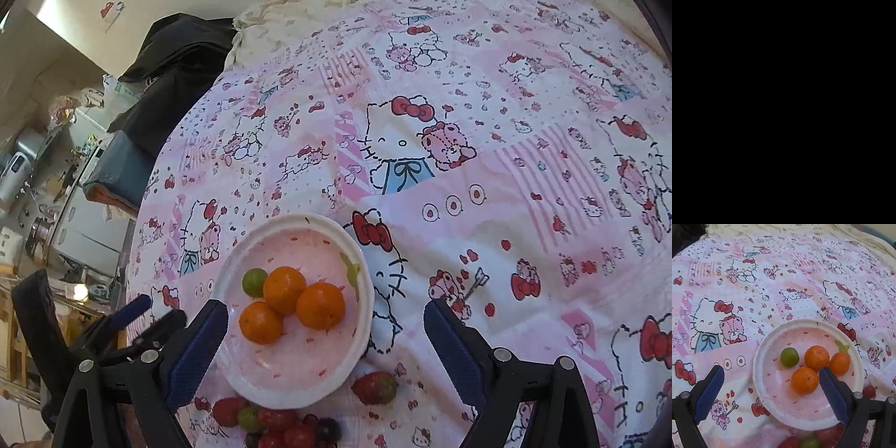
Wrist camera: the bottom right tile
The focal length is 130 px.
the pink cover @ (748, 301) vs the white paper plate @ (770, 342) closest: white paper plate
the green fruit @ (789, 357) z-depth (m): 0.210
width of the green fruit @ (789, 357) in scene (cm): 3.1
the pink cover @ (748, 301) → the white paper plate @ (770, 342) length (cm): 11.3
